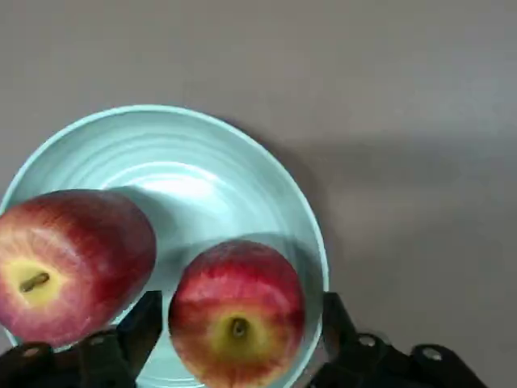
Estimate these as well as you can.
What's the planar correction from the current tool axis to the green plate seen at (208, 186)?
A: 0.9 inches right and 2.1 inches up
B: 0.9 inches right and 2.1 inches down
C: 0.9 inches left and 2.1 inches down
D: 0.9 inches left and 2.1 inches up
D

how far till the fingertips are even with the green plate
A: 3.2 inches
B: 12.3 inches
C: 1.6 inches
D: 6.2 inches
C

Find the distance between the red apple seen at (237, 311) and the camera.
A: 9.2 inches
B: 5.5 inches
B

